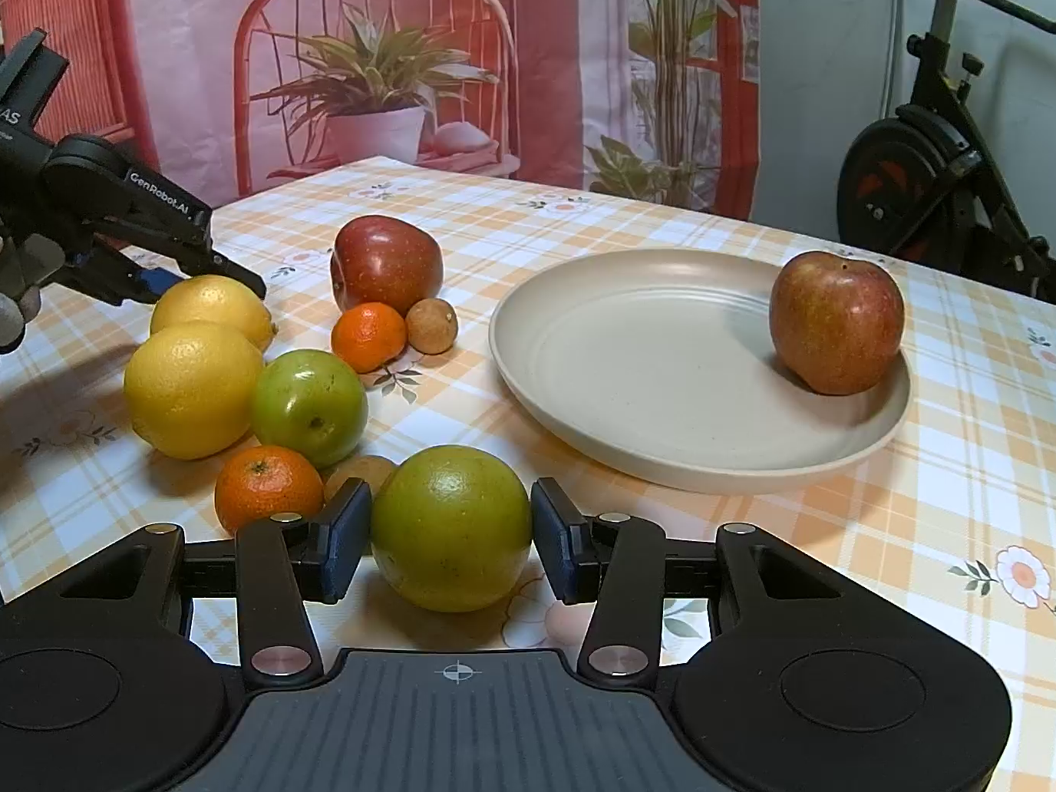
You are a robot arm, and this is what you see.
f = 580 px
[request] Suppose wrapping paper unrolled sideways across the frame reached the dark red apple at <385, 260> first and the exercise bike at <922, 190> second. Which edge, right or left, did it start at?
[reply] left
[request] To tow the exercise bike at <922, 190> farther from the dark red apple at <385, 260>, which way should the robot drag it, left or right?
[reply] right
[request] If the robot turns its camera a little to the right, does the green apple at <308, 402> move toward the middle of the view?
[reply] no
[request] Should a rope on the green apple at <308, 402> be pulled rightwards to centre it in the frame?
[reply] yes
